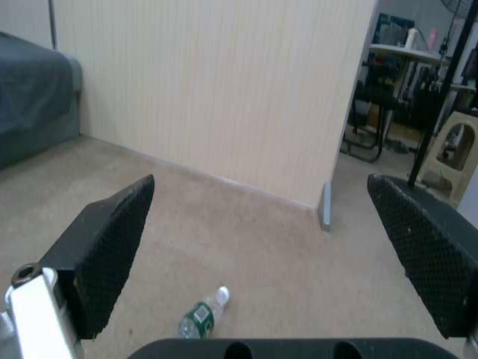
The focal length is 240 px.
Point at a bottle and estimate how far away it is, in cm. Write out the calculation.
Location: (203, 314)
Edges: (194, 306), (218, 322)
Span in the image = √((218 − 194)² + (322 − 306)²) = 29 px
Physical span ≈ 6.7 cm
Distance = focal length × physical span / span in the image = 240 × 6.7 / 29 = 55.4 cm
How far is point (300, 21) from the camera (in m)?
0.917
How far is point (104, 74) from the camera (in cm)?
114.9
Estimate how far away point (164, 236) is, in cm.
78.4
